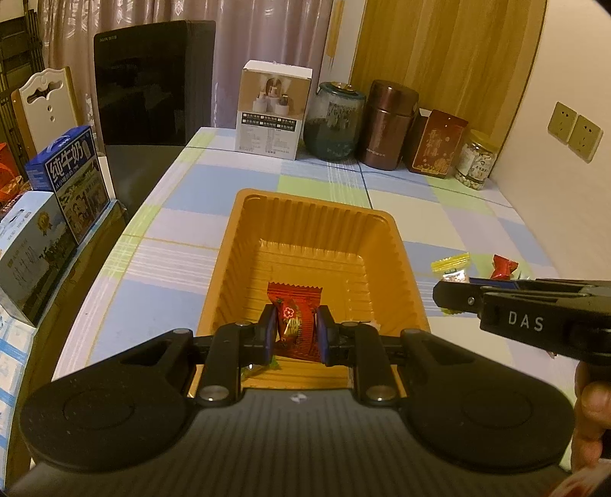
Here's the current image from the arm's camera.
- How far does the surface at (291, 90) lie from the point of view of this shot? Reply in plain English.
- The distance between the lens and the surface at (291, 90) is 49 centimetres.
- If you stretched a string from the surface at (291, 90) straight to the surface at (339, 71), how long would it be? Reply in plain English.
- Taking depth into account, the surface at (291, 90) and the surface at (339, 71) are 34 centimetres apart.
- I'm trying to tell which is farther from the camera, the surface at (466, 116) or the surface at (254, 93). Reply in plain English.
- Checking the surface at (466, 116) against the surface at (254, 93), the farther from the camera turns out to be the surface at (466, 116).
- which is nearer, the surface at (312, 113) or the surface at (339, 71)
Reply in plain English.
- The surface at (312, 113) and the surface at (339, 71) differ in depth, and the closer of them is the surface at (312, 113).
- What is the distance between the surface at (254, 93) and the surface at (328, 106), measured point to point? Reply in plain English.
- The surface at (254, 93) and the surface at (328, 106) sit about 16 centimetres from each other.
- What's the distance to the surface at (445, 33) from the camera position? Reply in plain English.
- Looking through the camera, the surface at (445, 33) is about 48 centimetres away.
- Tell me the distance from the viewpoint to the surface at (328, 106). Reply in plain English.
- From the viewpoint of this photo, the surface at (328, 106) is 55 centimetres away.
- Please determine how far apart the surface at (466, 116) and the surface at (312, 113) are. Reply in plain English.
- The distance from the surface at (466, 116) to the surface at (312, 113) is 44 centimetres.
